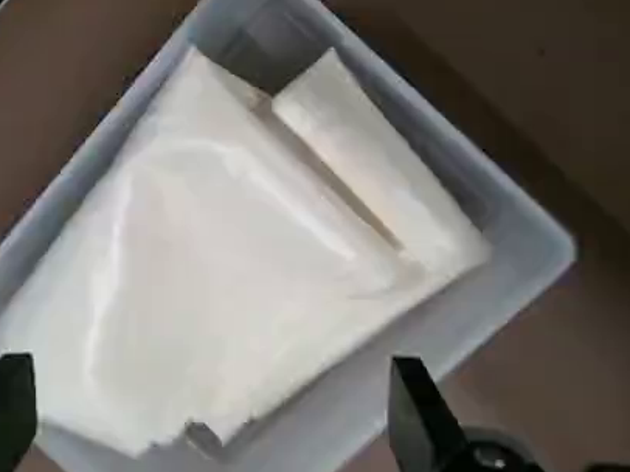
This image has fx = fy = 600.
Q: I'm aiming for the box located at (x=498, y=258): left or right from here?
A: right
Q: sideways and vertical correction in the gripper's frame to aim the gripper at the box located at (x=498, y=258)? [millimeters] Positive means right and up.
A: 161, -33
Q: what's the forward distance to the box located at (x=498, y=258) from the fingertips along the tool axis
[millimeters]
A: 222
